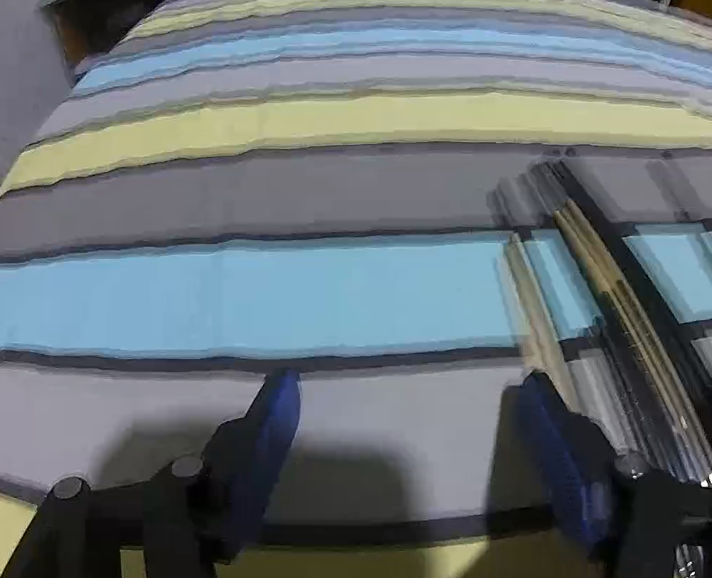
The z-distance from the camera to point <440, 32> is 26 cm.
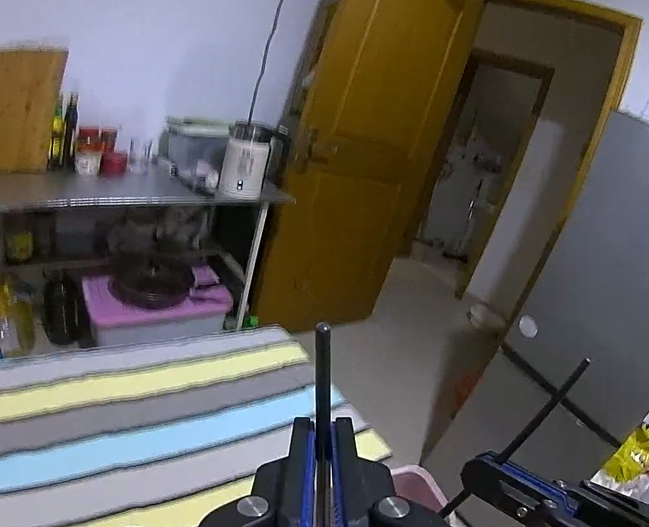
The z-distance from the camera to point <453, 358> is 213 cm.
